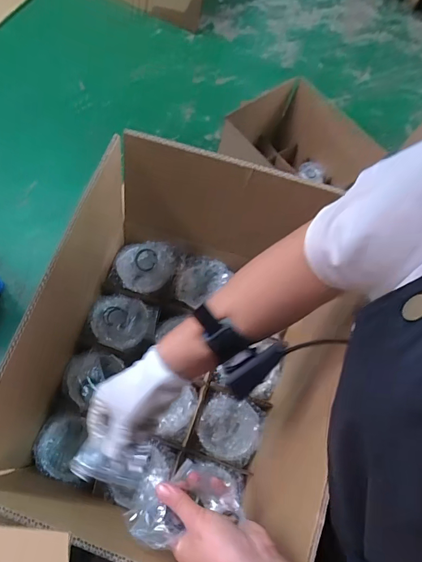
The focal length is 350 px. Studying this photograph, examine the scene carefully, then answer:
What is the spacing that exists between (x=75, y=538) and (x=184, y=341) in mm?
219

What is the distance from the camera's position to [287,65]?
82.10 inches

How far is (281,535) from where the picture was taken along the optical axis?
0.375m

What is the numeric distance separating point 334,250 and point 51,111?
74.27 inches

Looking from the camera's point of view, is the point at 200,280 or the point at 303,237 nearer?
the point at 303,237

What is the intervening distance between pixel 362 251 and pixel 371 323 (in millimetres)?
87

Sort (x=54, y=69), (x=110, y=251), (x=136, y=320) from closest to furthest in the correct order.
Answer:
(x=136, y=320) → (x=110, y=251) → (x=54, y=69)

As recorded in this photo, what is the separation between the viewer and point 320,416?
0.416 metres

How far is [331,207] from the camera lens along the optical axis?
36.8cm

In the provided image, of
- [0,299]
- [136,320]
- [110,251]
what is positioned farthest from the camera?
[0,299]

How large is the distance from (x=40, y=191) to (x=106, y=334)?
1.244 metres

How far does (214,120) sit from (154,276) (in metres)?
1.427

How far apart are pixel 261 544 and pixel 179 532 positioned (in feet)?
0.247

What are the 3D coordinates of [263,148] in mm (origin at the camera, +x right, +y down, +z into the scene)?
(165, -467, 1564)

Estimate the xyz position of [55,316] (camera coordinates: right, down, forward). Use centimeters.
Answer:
(-29.7, 6.8, 61.2)

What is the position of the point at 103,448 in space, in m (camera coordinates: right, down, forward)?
(-0.120, 0.190, 0.346)

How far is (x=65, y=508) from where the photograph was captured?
324mm

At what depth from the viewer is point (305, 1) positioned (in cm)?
224.0

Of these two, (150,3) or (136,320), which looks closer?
(136,320)

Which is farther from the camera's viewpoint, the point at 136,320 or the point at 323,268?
the point at 136,320

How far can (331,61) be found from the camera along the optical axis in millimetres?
2097

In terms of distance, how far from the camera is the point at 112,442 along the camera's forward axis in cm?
34.5

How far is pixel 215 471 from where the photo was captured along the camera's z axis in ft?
1.594
